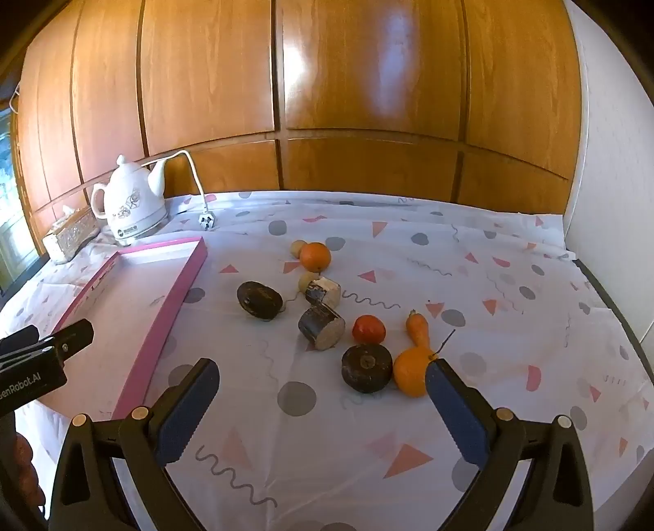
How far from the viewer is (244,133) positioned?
0.456 m

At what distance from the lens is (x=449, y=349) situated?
217mm

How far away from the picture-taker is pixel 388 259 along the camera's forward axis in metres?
0.347

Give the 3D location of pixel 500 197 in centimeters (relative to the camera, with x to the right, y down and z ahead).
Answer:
(42.5, -20.5, 46.1)

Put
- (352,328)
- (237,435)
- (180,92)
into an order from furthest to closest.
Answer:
(180,92) > (352,328) > (237,435)

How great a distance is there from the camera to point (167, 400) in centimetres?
6.9

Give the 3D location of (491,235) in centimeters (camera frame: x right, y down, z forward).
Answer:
(29.9, -8.5, 36.2)

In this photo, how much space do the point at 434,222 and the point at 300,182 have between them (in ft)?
0.969

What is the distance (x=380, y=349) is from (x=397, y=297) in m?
0.102

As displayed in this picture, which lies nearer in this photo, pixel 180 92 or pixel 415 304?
pixel 415 304

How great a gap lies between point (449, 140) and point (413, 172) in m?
0.114

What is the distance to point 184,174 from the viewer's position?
1.693 feet

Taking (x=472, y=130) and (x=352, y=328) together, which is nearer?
(x=352, y=328)

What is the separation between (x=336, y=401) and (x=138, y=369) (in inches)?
6.61

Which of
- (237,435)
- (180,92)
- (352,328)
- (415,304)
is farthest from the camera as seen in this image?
(180,92)

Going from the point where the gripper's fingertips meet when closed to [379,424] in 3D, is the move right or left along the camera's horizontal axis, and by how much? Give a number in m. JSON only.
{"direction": "right", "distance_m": 0.041}

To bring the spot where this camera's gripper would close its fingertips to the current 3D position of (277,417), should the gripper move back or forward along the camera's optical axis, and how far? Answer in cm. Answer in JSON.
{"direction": "forward", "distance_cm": 3.8}

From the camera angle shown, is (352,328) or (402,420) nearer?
(402,420)

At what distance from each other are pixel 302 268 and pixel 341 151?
11.65 inches

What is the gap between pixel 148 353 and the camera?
7.16 inches

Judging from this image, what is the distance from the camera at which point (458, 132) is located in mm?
400

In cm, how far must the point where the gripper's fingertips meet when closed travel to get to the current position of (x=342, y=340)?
10.6

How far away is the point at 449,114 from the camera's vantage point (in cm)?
37.8

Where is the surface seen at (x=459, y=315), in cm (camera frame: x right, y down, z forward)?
(15.7, 3.6, 25.4)

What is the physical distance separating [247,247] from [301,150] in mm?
259

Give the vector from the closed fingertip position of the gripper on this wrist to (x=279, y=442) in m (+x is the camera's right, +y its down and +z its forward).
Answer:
(-0.031, 0.075, 0.021)

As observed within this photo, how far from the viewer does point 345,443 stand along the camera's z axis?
0.491 ft
